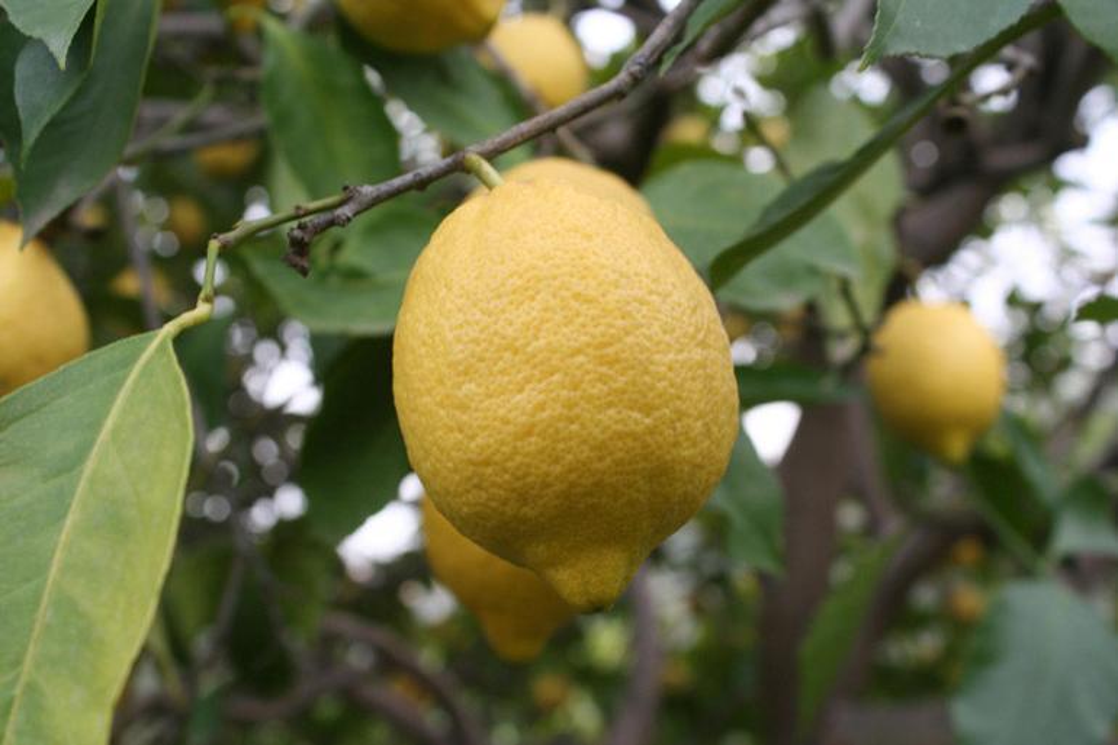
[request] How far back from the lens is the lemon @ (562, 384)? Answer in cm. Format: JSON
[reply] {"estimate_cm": 33}
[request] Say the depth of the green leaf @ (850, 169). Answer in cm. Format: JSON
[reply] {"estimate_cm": 39}
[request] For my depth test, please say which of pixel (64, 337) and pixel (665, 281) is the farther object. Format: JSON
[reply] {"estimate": "pixel (64, 337)"}
